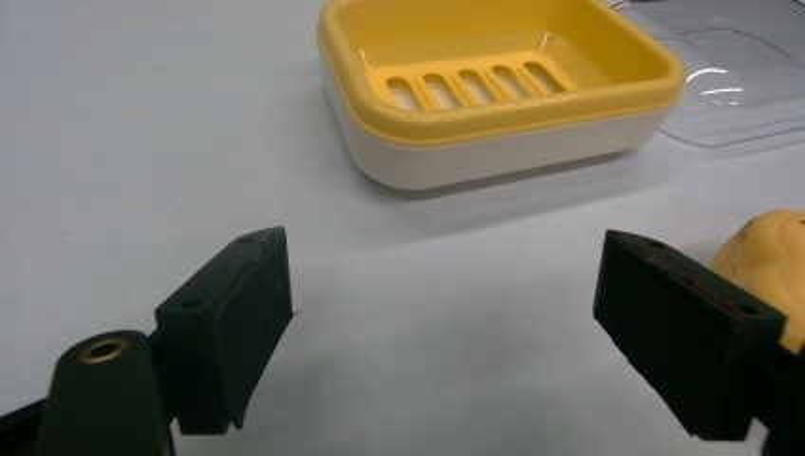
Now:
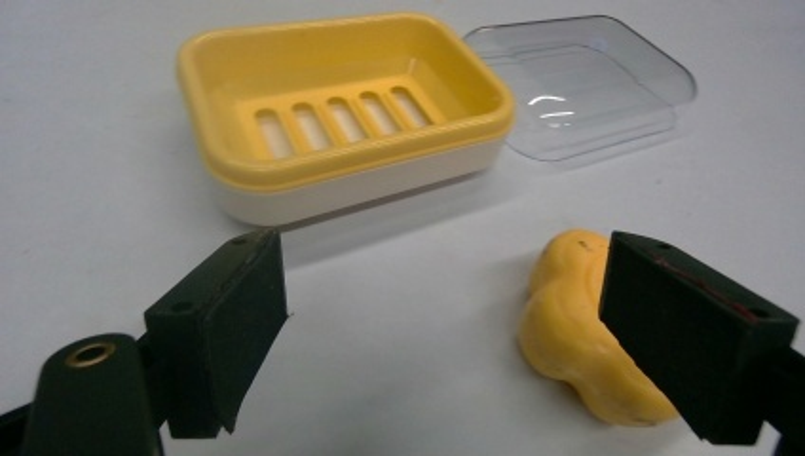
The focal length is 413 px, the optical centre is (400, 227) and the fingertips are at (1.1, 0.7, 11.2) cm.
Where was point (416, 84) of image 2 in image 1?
[550, 60]
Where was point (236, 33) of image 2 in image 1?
out of view
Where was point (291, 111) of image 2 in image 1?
[423, 81]
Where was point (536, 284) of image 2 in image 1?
[727, 272]
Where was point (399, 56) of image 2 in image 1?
[533, 30]
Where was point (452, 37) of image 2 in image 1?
[598, 3]
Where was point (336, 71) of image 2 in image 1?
[469, 43]
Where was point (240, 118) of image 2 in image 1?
[372, 85]
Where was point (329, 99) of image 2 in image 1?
[461, 72]
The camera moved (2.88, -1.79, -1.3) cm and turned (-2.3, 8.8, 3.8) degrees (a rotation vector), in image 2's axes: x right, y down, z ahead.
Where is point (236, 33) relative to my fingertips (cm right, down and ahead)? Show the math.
Match in image 1: out of view, so can't triangulate
Estimated depth ≈ 17.7 cm
Right of the camera = (x - centre x) · depth / focal length = (236 - 400) · 17.7 / 413 = -7.0 cm
Down from the camera = (y - centre y) · depth / focal length = (33 - 227) · 17.7 / 413 = -8.3 cm
From the fingertips = (right, down, depth) - fingertips = (-7.0, -8.3, 17.7) - (1.1, 0.7, 11.2) = (-8.1, -9.0, 6.5) cm
Would the fingertips close on that exact spot? no
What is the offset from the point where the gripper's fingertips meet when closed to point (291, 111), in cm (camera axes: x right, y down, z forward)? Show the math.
Match in image 1: (423, 81)
Lens distortion: small
Corrected for the turn = (423, 81) rotated by (2.3, -8.8, -3.8) degrees = (349, 62)
Disparity in x = 349 - 291 = 58 px
Pixels from centre = 349 - 400 = -51 px
Depth = (focal length · move right - pixels from centre · move ahead) / disparity = (413 · 2.88 - (-51) · (-1.3)) / 58 = (1189.44 - 66.3) / 58 = 1123.14 / 58 = 19.4 cm
Right of the camera = (x - centre x) · depth / focal length = (291 - 400) · 19.4 / 413 = -5.1 cm
Down from the camera = (y - centre y) · depth / focal length = (111 - 227) · 19.4 / 413 = -5.4 cm
From the fingertips = (right, down, depth) - fingertips = (-5.1, -5.4, 19.4) - (1.1, 0.7, 11.2) = (-6.2, -6.1, 8.2) cm
Would the fingertips close on that exact spot? no
